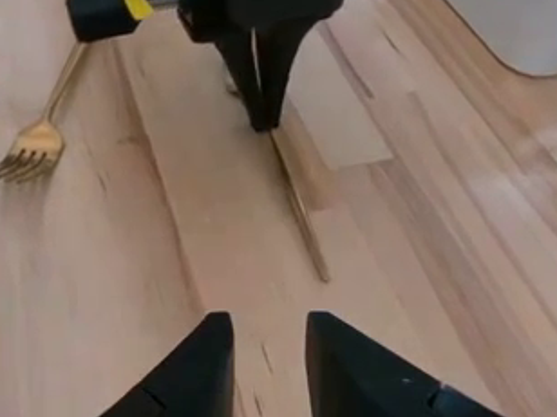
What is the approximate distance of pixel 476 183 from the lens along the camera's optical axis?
0.347 m

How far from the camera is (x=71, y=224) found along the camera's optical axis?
288mm

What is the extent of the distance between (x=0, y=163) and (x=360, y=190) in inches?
7.66

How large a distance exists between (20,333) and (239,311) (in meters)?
0.098

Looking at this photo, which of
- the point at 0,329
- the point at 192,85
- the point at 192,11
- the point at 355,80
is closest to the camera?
the point at 0,329

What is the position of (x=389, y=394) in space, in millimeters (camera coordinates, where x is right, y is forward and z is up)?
(14, 75, -24)

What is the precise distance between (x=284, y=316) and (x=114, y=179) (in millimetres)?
118

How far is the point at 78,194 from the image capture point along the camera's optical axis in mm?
301

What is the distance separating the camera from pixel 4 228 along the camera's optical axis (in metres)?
0.281

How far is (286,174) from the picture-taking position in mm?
330

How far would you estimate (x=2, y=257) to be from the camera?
0.271 meters

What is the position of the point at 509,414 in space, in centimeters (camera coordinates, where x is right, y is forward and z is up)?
(9.9, 26.0, -8.9)

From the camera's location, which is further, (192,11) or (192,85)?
(192,85)

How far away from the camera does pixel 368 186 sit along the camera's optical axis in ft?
1.094

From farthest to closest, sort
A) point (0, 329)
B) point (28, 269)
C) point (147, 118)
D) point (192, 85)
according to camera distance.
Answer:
1. point (192, 85)
2. point (147, 118)
3. point (28, 269)
4. point (0, 329)

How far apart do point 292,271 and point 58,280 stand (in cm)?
11.2

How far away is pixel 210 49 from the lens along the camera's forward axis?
39.2 cm

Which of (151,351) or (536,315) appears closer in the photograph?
(151,351)

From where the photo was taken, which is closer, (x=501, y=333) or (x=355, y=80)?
(x=501, y=333)

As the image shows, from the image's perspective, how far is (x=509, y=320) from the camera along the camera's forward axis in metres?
0.291

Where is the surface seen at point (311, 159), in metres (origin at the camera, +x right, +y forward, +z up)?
(0.018, 0.341, 0.027)

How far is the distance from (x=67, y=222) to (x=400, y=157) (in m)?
0.191

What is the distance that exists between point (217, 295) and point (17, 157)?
0.135 metres
